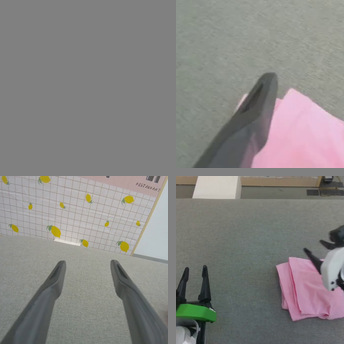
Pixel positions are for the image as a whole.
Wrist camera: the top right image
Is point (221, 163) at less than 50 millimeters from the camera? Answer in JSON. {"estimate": false}
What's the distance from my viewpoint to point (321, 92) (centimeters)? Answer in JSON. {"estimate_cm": 25.1}
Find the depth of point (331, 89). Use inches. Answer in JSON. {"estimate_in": 9.8}
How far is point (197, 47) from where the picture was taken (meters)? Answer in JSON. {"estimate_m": 0.305}
